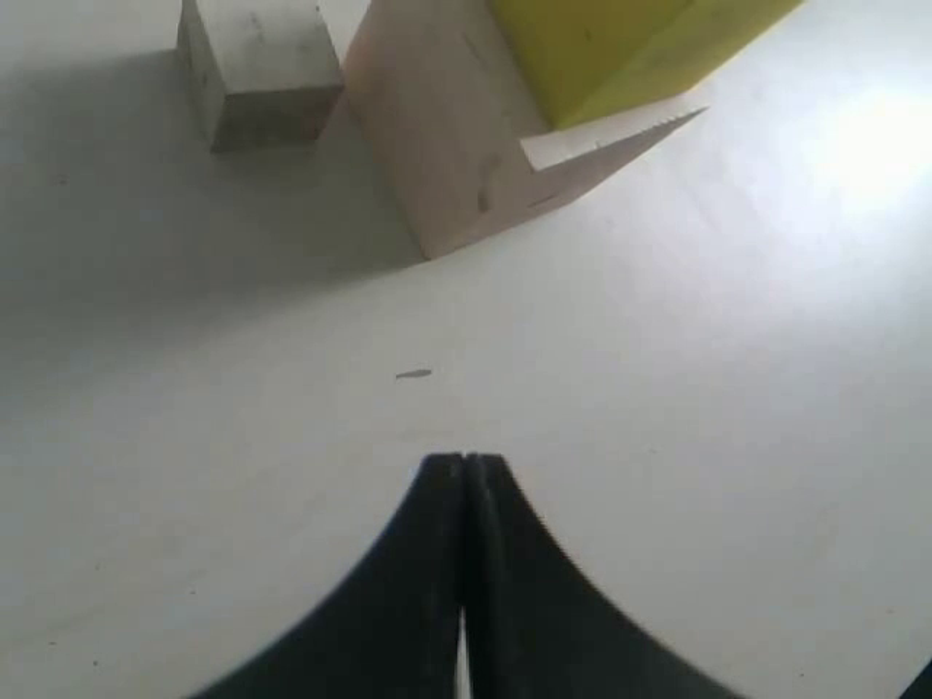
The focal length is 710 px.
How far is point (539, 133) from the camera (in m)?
0.203
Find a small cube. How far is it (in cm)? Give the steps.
Location: (259, 72)
Edge pixels: (190, 76), (341, 76)
Span in the image = 341 - 190 = 151 px
Actual span ~ 5.0 cm
Distance from the camera = focal length * actual span / span in the image = 710 * 5.0 / 151 = 23.5 cm
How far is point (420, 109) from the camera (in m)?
0.233
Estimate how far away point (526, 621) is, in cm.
7.1
